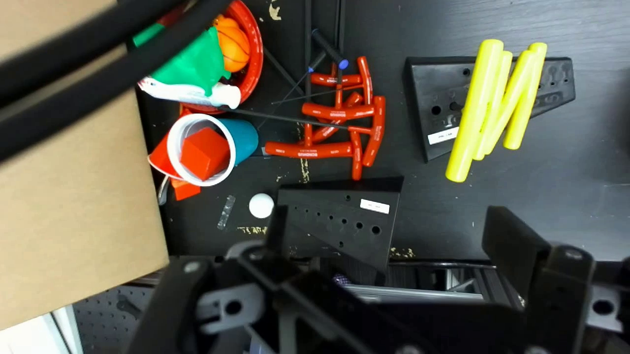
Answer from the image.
Work out how far point (241,70) is from the camera's viewpoint.
That's 20.6 inches.
Given point (530,35) and point (490,338), return the one farther from the camera.
I think point (530,35).
Report the depth value at point (145,301).
It's 24.6 inches away.
